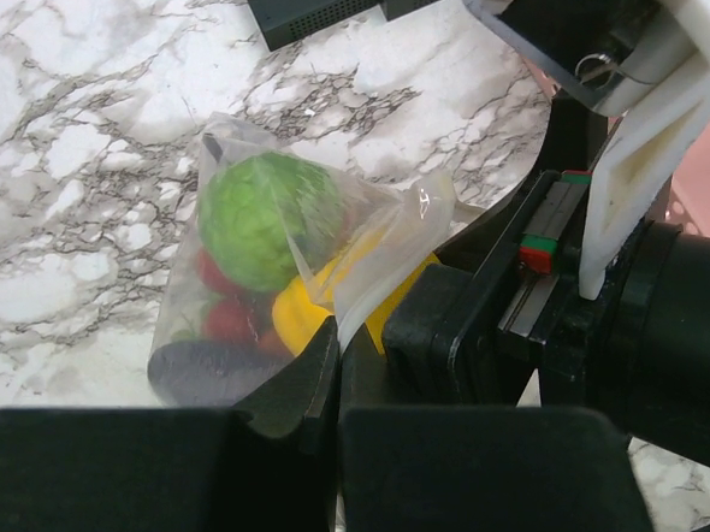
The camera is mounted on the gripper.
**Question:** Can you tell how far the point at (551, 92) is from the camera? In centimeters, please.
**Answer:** 37.1 centimeters.

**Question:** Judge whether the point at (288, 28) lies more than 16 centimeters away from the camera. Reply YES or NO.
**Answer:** YES.

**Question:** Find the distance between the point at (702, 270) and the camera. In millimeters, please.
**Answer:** 103 millimeters.

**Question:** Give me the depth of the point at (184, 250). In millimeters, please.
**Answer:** 366 millimeters.

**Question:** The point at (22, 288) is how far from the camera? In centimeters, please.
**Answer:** 38.7 centimeters.

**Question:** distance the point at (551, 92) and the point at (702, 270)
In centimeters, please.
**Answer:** 31.2 centimeters.

